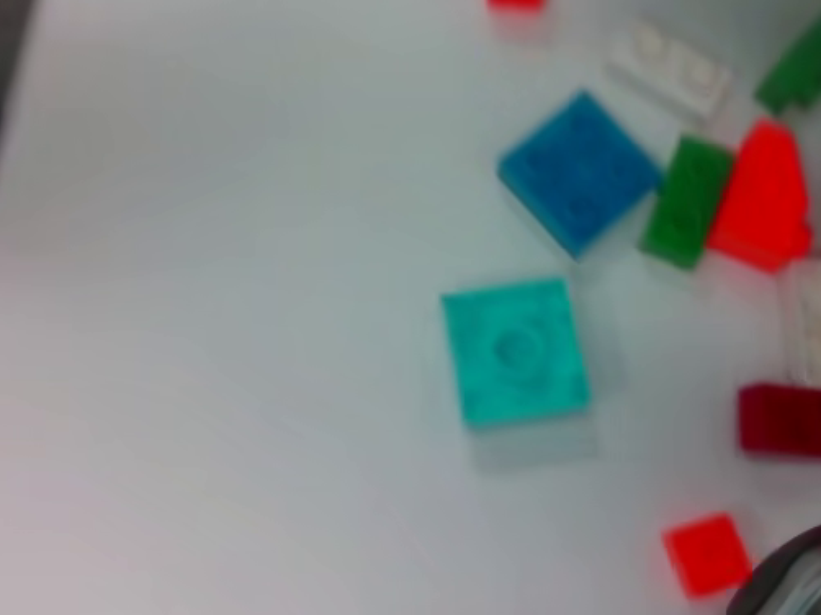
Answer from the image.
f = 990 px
the blue block at (579,172) physical width (metres): 0.030
